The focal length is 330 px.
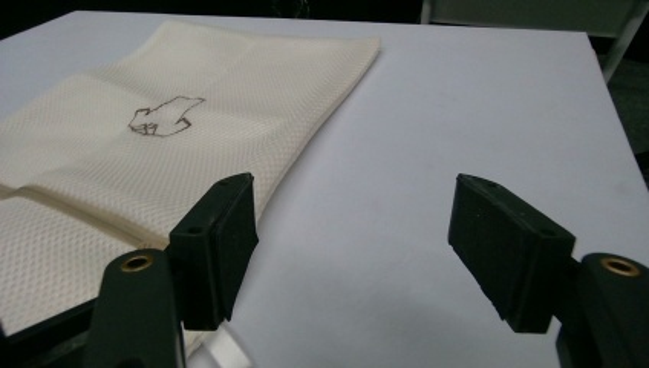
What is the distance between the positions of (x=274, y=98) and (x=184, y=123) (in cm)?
8.3

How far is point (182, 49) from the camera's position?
40.4 cm

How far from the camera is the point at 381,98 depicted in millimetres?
303

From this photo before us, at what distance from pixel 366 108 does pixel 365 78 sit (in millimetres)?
52

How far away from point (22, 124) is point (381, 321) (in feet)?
1.23

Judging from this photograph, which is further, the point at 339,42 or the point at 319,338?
the point at 339,42

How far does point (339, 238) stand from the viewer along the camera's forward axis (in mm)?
199

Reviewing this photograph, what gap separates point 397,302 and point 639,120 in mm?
1732

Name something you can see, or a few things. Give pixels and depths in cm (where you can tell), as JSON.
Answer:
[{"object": "small dark drawing", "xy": [164, 117], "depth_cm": 30.2}, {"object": "cream mesh bag", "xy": [231, 100]}]

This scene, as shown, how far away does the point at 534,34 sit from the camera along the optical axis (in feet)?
1.22

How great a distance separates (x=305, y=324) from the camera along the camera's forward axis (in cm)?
16.5

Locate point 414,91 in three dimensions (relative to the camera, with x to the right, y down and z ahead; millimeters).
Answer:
(84, -86, 308)

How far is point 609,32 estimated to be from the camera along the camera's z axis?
1.45 metres

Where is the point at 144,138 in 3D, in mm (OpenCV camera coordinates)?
(-151, -38, 280)

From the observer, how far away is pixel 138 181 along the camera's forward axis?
9.50 inches

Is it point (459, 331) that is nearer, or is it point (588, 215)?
point (459, 331)

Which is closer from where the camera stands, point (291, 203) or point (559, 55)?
point (291, 203)

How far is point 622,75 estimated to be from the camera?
5.157 feet
